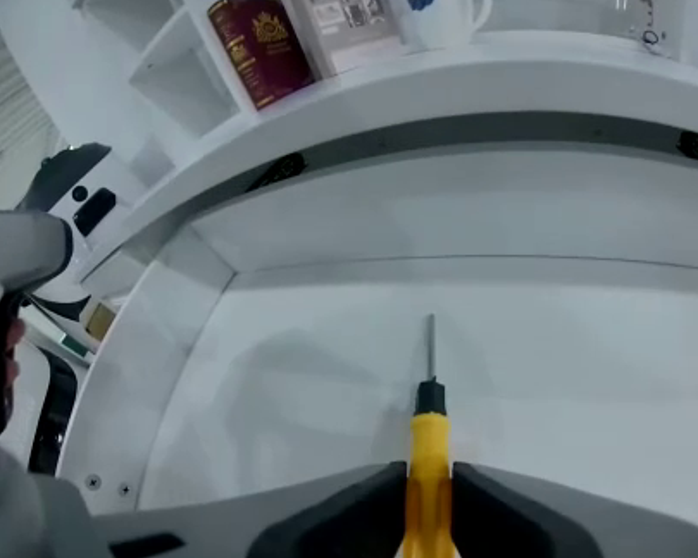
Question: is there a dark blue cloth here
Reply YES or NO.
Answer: NO.

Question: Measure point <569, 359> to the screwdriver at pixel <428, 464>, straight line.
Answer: About 9.8 centimeters.

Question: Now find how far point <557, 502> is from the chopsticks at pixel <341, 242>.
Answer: No chopsticks in view.

